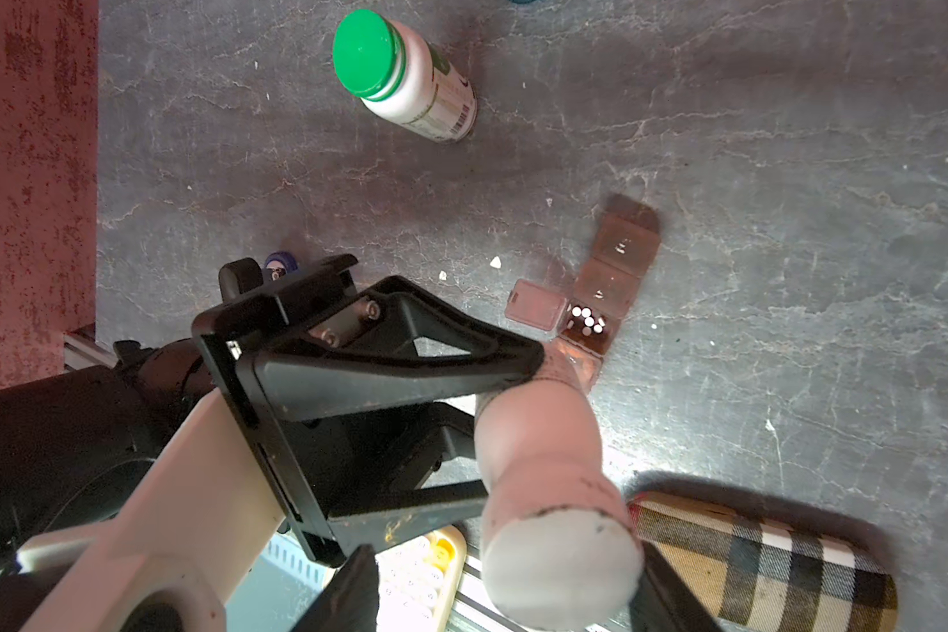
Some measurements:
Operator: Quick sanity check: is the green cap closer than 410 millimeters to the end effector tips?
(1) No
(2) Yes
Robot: 2
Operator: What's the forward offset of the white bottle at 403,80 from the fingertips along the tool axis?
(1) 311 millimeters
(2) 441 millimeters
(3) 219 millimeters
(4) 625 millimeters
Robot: 3
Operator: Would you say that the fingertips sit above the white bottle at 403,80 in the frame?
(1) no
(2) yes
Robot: 1
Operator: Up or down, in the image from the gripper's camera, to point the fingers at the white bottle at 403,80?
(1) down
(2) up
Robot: 2
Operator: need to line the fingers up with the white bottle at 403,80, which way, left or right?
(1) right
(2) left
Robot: 2
